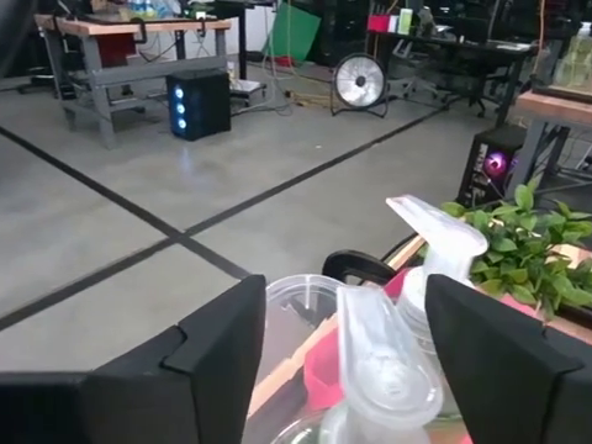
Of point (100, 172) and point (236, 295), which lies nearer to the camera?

point (236, 295)

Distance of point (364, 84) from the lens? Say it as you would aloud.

three hundred sixty-five centimetres

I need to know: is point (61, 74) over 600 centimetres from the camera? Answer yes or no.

no

